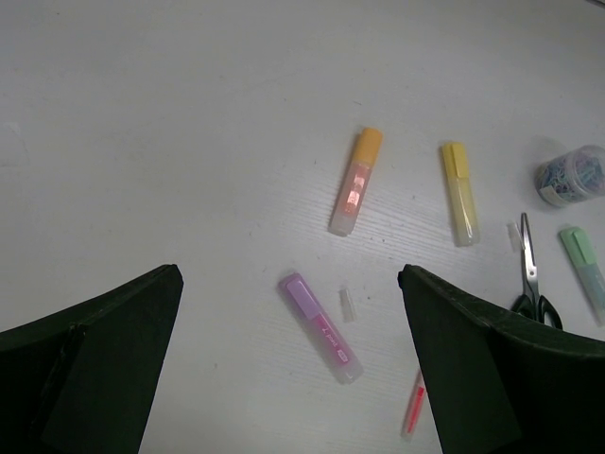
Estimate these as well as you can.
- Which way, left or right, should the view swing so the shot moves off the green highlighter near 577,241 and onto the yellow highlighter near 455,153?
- Left.
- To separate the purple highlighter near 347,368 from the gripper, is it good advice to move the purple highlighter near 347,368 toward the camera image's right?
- Yes.
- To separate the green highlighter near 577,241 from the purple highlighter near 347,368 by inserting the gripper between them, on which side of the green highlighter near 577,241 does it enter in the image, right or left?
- Left.
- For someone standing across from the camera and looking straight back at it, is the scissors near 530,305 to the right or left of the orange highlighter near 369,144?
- Left.
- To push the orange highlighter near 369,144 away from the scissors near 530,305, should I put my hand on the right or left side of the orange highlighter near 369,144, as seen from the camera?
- Right.
